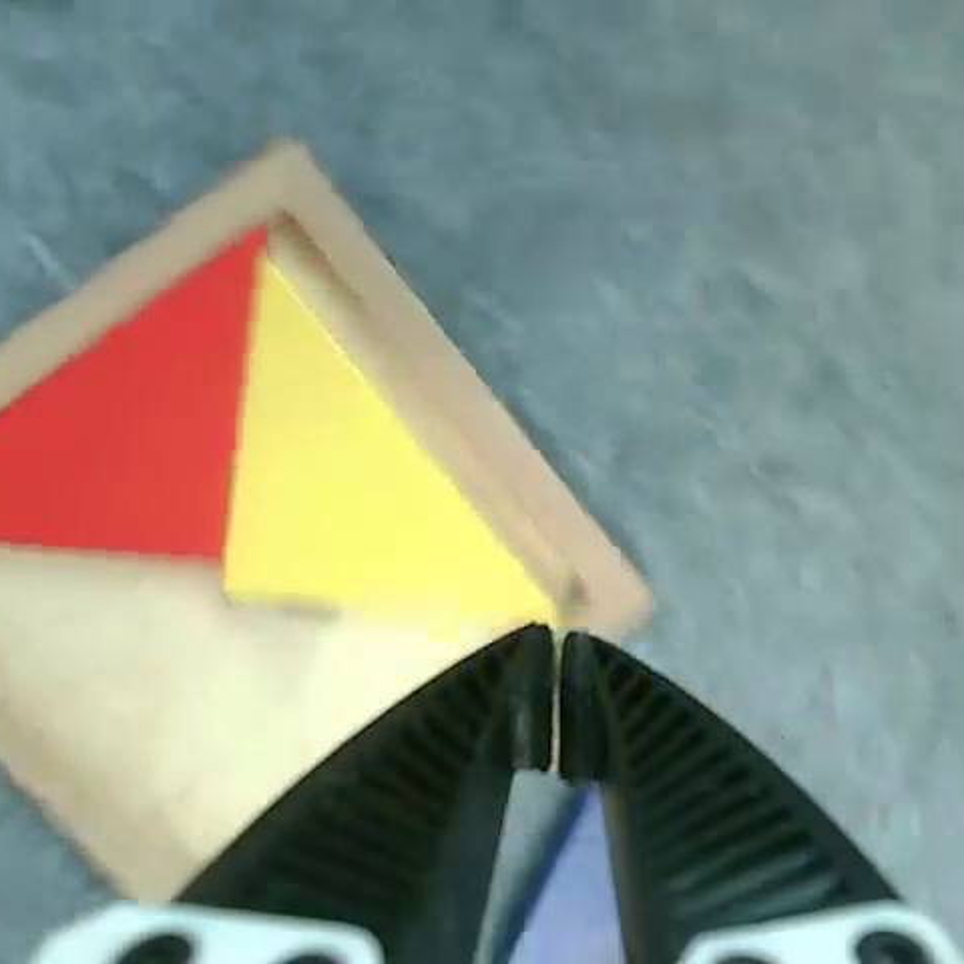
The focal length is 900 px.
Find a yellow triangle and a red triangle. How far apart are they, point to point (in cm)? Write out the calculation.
Yellow triangle: pixel (350, 521), depth ≈ 18.0 cm
Red triangle: pixel (109, 456), depth ≈ 17.3 cm
Difference in the image plane ≈ 4.6 cm
Depth difference = 18.0 - 17.3 = 0.7 cm
Straight-line distance = √(difference in the image plane² + depth difference²) = √(4.6² + 0.7²) = 4.7 cm
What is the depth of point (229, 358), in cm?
17.5
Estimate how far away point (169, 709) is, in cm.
18.7
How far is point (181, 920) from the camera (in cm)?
7.2
